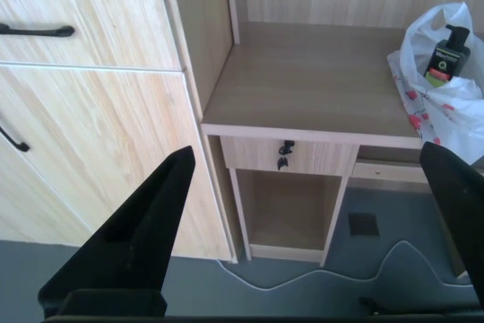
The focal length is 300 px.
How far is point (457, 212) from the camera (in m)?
0.102
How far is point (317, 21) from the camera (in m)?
0.827
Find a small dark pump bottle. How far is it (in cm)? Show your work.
Pixel: (451, 54)
Opposite edges: (435, 49), (463, 64)
Apparent size = √((463 - 435)² + (64 - 49)²) = 32 px
Real size ≈ 6.2 cm
Depth = focal length · real size / apparent size = 300 · 6.2 / 32 = 58.1 cm
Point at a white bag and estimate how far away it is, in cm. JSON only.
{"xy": [462, 111], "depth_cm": 48.4}
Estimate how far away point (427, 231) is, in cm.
116.1
